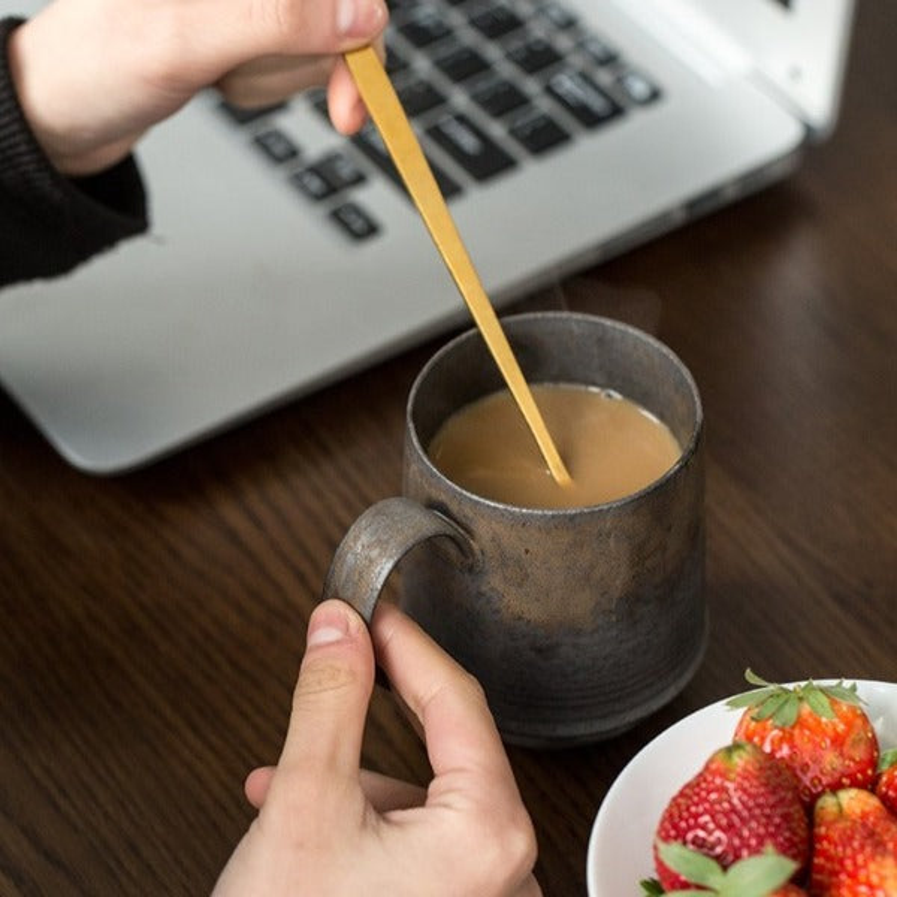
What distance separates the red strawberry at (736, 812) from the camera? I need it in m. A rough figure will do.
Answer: 0.70
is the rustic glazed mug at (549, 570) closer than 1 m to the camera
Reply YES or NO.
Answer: YES
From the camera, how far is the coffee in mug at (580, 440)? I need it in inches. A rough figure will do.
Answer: 31
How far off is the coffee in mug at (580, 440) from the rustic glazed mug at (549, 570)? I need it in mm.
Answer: 67
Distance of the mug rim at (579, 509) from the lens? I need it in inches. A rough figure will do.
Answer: 29
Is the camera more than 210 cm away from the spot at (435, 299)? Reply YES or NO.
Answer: NO
